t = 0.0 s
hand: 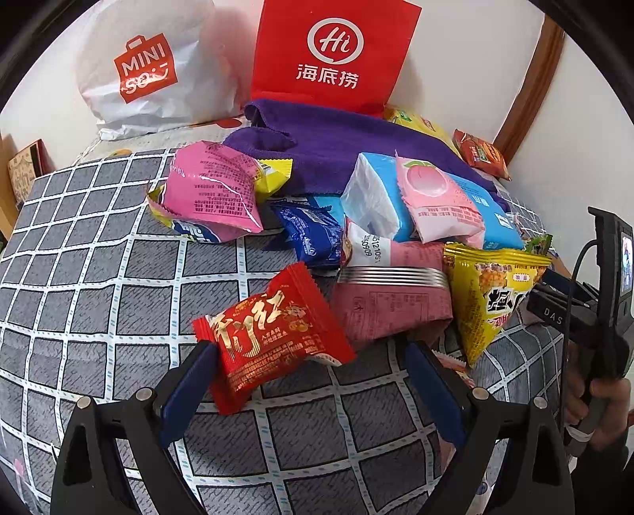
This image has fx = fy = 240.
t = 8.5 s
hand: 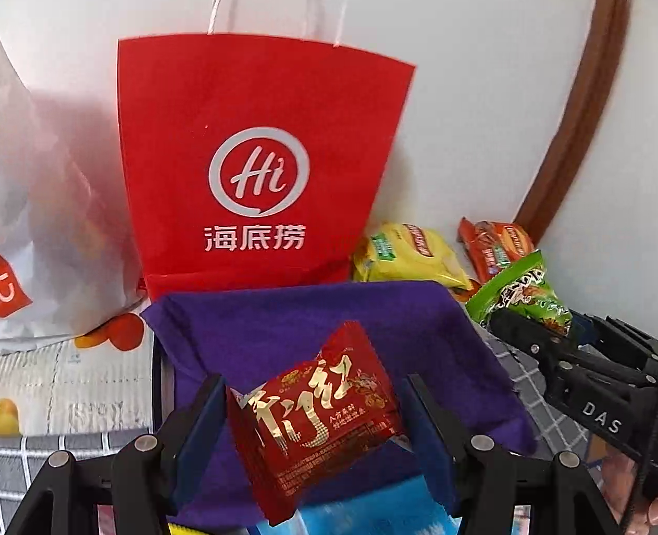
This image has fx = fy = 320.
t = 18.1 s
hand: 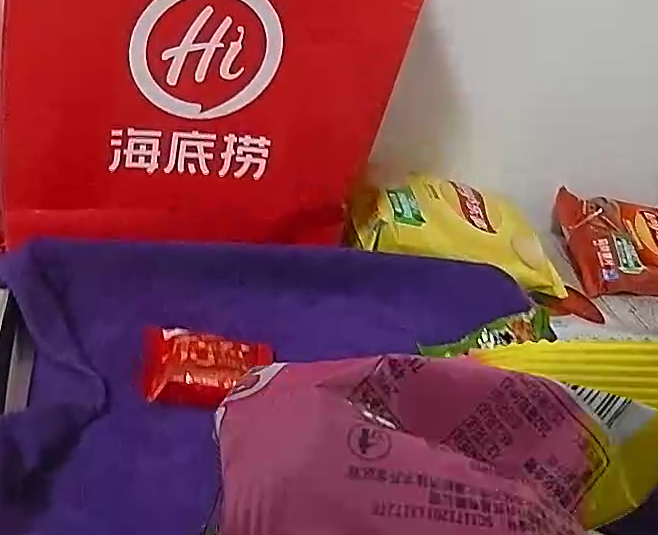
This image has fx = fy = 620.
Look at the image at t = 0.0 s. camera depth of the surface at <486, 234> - 147 millimetres.
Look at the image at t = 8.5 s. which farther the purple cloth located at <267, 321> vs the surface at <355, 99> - The purple cloth located at <267, 321>.
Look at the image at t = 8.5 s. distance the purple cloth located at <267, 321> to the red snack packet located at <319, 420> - 234 millimetres.
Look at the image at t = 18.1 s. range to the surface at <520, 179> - 586 millimetres.
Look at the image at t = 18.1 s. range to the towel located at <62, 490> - 242 millimetres.
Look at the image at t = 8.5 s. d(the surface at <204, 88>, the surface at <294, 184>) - 114 millimetres.
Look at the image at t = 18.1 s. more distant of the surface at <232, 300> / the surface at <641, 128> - The surface at <641, 128>.
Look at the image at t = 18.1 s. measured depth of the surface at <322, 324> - 384 millimetres.
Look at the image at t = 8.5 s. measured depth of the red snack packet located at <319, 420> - 92 millimetres.
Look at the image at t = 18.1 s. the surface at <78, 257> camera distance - 344 millimetres.
